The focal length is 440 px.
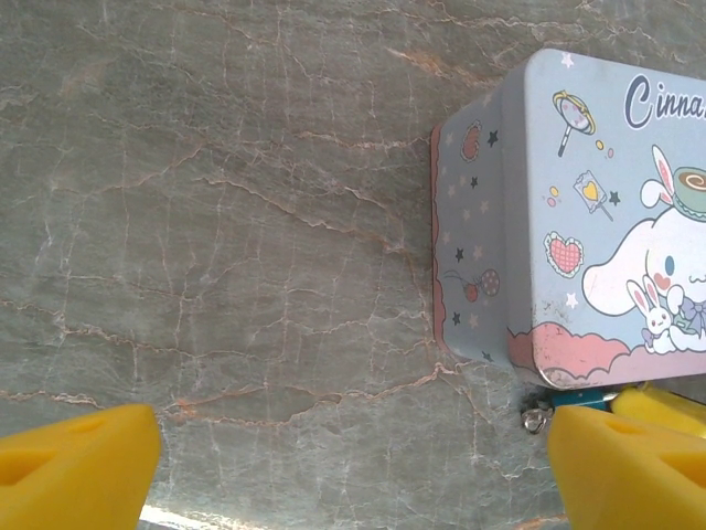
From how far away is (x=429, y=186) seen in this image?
230 millimetres

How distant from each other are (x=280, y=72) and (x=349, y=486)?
20.0 centimetres

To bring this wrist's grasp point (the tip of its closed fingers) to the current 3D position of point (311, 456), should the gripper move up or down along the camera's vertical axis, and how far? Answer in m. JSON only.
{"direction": "down", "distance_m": 0.054}

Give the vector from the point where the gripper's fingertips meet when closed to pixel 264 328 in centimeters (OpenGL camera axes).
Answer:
(-3.9, 0.6, -10.4)

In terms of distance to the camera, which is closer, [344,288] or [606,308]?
[606,308]

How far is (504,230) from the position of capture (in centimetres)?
17.3

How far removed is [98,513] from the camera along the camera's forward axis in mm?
74

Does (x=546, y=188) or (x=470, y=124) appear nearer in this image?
(x=546, y=188)

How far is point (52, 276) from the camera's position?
17.1 centimetres

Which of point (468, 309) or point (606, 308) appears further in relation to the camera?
point (468, 309)

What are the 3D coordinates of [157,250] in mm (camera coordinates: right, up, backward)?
(-81, 7, -184)

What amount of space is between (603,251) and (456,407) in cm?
10.9

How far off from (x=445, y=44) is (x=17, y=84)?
0.665 ft

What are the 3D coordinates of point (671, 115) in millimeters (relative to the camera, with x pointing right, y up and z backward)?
(139, 65, -184)

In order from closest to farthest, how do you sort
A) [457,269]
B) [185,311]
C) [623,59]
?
[185,311] < [457,269] < [623,59]

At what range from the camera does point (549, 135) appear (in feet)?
0.531

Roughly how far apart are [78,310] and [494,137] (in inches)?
7.22

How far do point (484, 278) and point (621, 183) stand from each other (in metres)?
0.066

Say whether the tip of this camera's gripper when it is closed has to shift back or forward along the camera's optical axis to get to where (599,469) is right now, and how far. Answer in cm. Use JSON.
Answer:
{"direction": "back", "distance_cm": 1.7}

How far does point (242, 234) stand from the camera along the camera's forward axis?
196mm

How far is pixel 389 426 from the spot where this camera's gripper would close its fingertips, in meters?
0.131

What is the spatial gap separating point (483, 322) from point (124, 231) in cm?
15.7

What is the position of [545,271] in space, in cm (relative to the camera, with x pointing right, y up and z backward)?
(7.2, -0.2, -15.8)

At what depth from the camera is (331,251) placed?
0.210 metres

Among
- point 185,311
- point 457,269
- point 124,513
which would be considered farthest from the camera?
point 457,269

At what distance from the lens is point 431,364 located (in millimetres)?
225

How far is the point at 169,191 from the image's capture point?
187 millimetres
